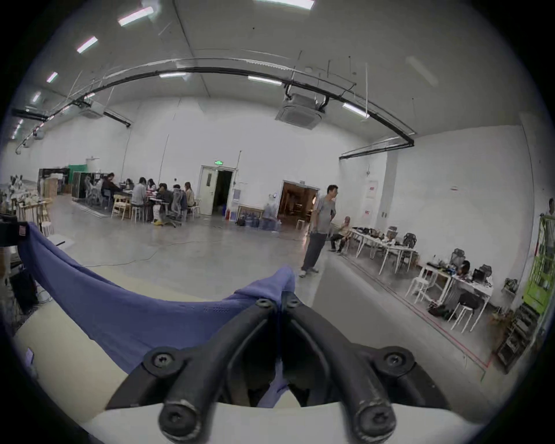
[request] is the spot at pixel (310, 139) nearer to camera compared to the spot at pixel (205, 222)
[reply] No
[request] What is the distance between the camera and the spot at pixel (188, 156) in m? Number only.
[reply] 5.87
[request] What's nearer the camera in this picture, the spot at pixel (399, 232) or the spot at pixel (300, 131)?
[reply] spot at pixel (399, 232)
[request] Depth to the spot at pixel (397, 160), please. [m] Number only.
[reply] 5.89
[request] Check whether the distance from the camera to the spot at pixel (300, 235) exceeds 10 m.
[reply] No
